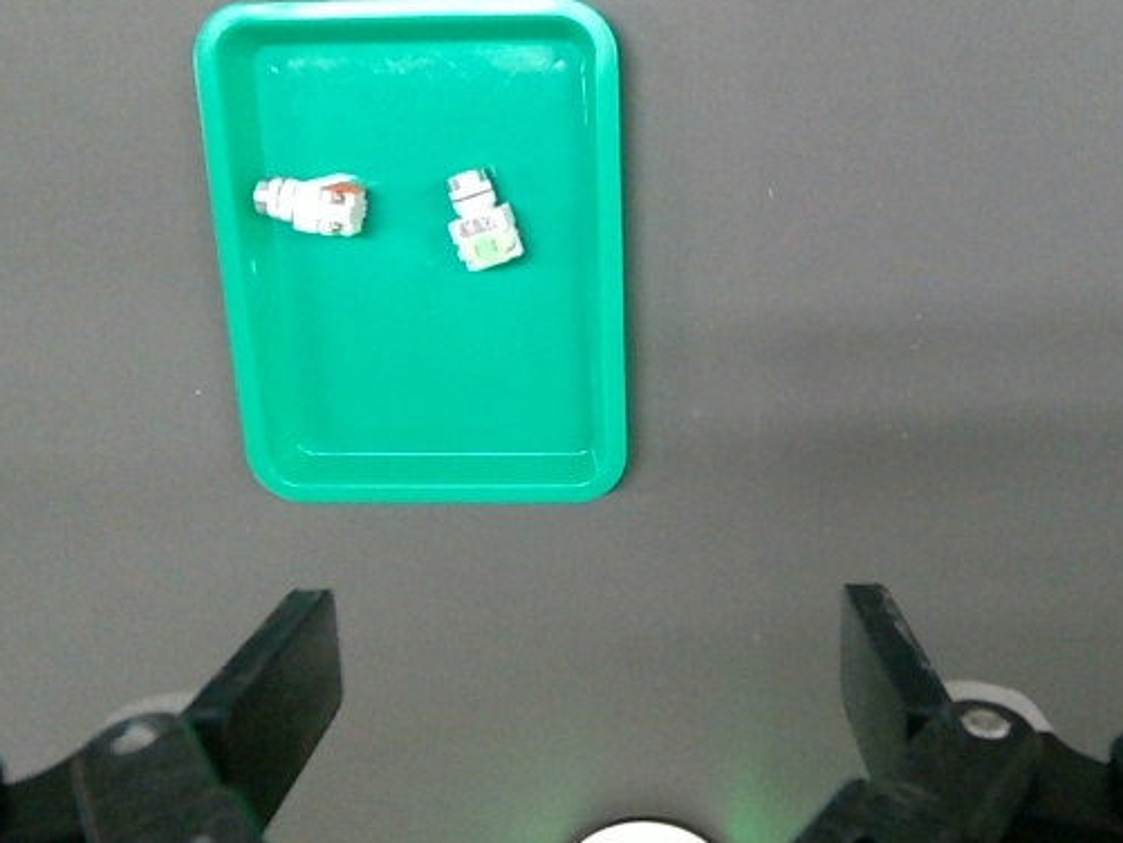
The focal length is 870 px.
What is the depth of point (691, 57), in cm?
55.7
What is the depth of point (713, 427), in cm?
61.7
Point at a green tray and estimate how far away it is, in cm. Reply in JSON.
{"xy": [404, 375], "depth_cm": 61.3}
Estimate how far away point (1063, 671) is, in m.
0.66
